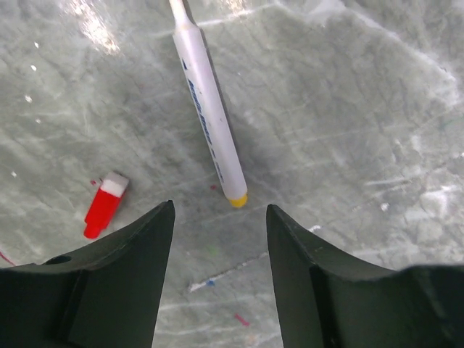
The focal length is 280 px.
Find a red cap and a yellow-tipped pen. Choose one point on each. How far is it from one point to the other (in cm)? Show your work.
Red cap: at (104, 206), depth ~ 15.2 cm
Yellow-tipped pen: at (209, 109), depth ~ 13.4 cm
Difference across the image ~ 7.5 cm
Depth difference = 15.2 - 13.4 = 1.8 cm
Total distance = sqrt(difference across the image**2 + depth difference**2) = sqrt(7.5**2 + 1.8**2) = 7.7 cm
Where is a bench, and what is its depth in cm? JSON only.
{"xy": [362, 109], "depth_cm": 15.2}
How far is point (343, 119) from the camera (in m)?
0.153
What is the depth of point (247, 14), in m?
0.130
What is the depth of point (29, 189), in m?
0.158
